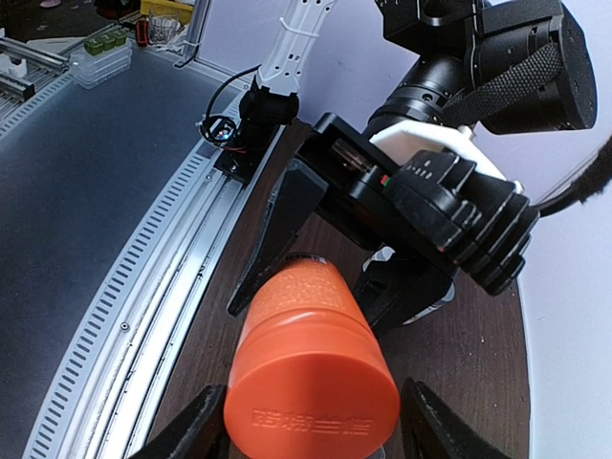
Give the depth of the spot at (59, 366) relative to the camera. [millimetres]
Roughly 276 mm.
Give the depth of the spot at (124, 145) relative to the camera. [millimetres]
Roughly 478 mm.
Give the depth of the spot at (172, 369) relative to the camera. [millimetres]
Roughly 340 mm.
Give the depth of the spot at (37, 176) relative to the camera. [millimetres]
Roughly 378 mm.
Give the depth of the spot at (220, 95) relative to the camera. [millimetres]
Roughly 650 mm.
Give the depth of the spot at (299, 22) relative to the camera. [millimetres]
Roughly 382 mm.
